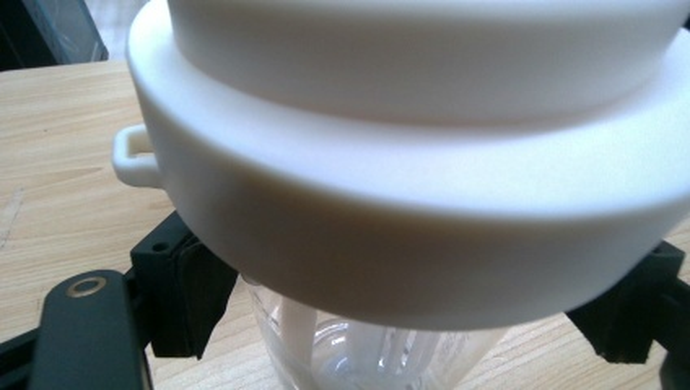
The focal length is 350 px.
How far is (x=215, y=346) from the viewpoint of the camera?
0.183 m

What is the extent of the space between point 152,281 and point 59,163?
27.7 cm

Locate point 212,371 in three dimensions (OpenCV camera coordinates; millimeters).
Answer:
(-66, 88, 174)

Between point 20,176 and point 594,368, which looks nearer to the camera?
point 594,368

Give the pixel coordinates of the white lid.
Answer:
(407,187)

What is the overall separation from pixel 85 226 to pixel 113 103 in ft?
0.529

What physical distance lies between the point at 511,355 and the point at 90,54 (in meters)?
1.923

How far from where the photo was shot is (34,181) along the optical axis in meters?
0.259

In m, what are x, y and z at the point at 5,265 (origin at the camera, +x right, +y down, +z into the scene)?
(-0.203, 0.042, 0.210)

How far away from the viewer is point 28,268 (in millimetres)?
209

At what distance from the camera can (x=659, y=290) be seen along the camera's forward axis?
0.071 meters

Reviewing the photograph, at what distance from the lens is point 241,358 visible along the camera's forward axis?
0.179 metres

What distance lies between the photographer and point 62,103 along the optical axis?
13.09 inches

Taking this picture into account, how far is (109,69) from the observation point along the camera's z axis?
0.383 m

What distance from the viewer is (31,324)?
18.7 centimetres

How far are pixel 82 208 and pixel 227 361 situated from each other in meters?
0.157

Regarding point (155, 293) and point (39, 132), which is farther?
point (39, 132)
